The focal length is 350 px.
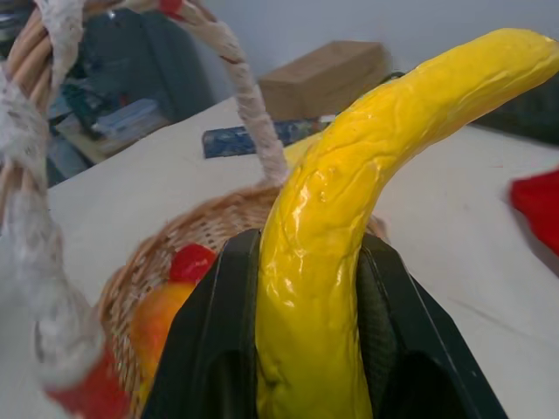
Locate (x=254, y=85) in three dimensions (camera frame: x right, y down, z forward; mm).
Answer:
(-13, -78, 218)

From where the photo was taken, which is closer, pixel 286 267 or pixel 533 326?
pixel 286 267

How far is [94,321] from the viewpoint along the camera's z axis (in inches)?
4.46

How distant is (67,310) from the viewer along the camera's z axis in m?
0.106

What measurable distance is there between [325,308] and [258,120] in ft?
0.606

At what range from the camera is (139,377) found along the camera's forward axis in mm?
206

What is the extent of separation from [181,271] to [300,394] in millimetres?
209

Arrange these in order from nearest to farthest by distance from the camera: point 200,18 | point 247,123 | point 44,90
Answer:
point 44,90
point 200,18
point 247,123

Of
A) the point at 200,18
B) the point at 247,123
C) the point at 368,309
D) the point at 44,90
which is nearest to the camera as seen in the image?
the point at 368,309

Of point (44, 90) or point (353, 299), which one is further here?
point (44, 90)

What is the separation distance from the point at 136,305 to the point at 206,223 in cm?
8.2

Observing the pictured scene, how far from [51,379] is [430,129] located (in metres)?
0.130

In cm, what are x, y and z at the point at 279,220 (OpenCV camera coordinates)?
(0.1, 0.2, 7.3)

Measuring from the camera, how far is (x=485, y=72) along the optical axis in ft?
0.270

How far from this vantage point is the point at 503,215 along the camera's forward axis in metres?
0.330

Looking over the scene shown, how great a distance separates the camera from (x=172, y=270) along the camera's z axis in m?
0.262

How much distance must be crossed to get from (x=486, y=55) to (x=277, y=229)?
0.068 meters

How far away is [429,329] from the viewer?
0.058 metres

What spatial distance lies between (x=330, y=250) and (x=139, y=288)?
0.715 ft

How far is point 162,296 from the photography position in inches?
9.54

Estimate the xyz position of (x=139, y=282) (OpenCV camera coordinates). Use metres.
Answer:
(-0.099, 0.054, 0.252)

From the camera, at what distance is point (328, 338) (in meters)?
0.063
